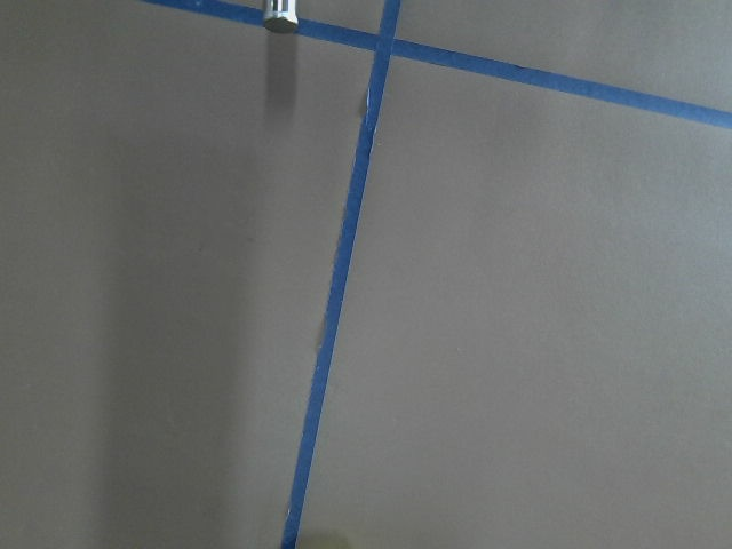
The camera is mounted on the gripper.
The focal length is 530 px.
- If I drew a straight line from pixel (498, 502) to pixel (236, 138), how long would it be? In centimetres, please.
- 30.8 centimetres
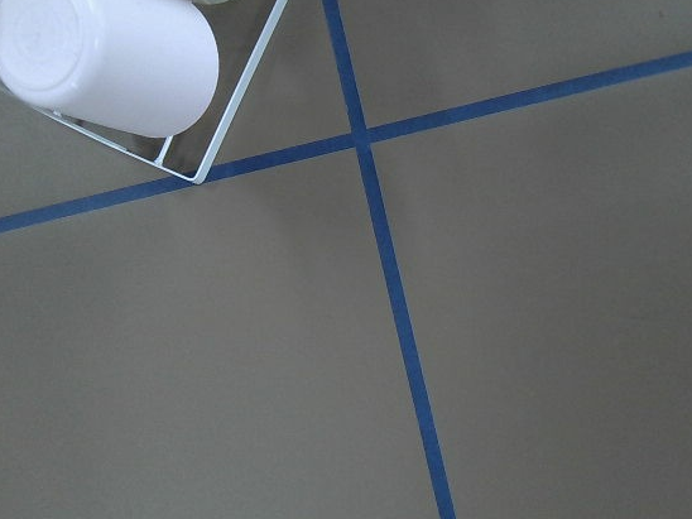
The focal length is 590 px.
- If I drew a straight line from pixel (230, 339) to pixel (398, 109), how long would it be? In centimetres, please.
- 18.8 centimetres
